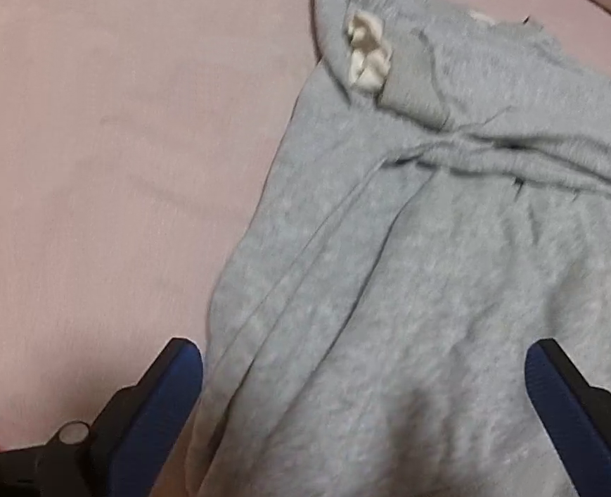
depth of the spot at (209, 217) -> 18.9 centimetres.
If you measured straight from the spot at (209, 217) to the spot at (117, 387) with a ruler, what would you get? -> 8.3 centimetres.
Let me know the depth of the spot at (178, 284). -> 17.1 centimetres.
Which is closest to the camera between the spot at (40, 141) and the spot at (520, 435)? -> The spot at (520, 435).
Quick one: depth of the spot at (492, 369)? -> 16.8 centimetres.
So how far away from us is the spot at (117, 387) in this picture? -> 14.6 centimetres.
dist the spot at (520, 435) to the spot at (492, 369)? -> 3.3 centimetres.
